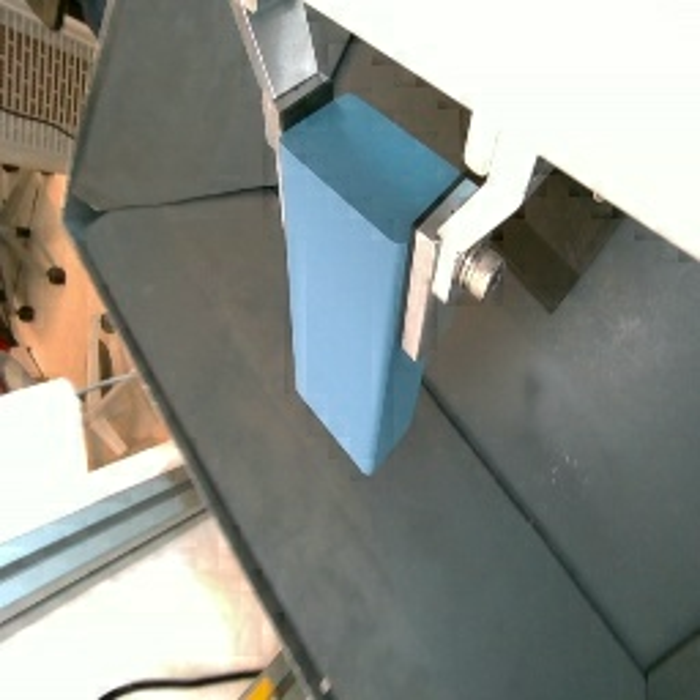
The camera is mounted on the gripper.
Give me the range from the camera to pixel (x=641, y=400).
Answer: approx. 0.340 meters
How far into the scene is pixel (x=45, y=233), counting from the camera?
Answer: approx. 2.907 meters
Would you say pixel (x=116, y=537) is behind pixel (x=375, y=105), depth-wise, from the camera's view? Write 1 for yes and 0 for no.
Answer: 0
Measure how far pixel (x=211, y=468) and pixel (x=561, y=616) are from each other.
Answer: approx. 0.320 meters
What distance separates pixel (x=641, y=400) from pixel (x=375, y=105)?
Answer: approx. 0.316 meters
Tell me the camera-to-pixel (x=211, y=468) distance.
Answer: approx. 0.394 meters
